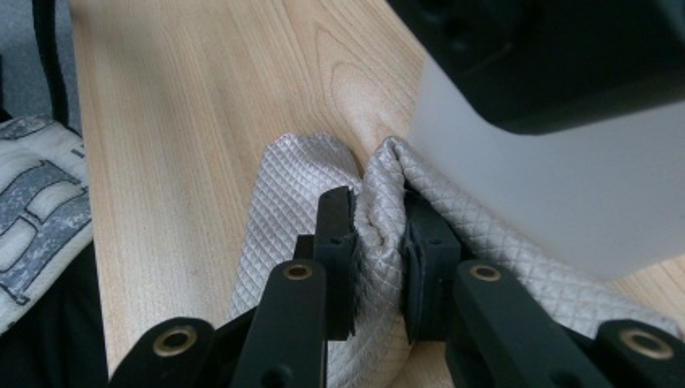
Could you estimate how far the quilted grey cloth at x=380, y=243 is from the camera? Approximately 8.2 cm.
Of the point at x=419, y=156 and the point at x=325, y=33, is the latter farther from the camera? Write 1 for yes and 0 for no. 1
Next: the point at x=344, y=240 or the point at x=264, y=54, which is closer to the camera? The point at x=344, y=240 is the nearer one.
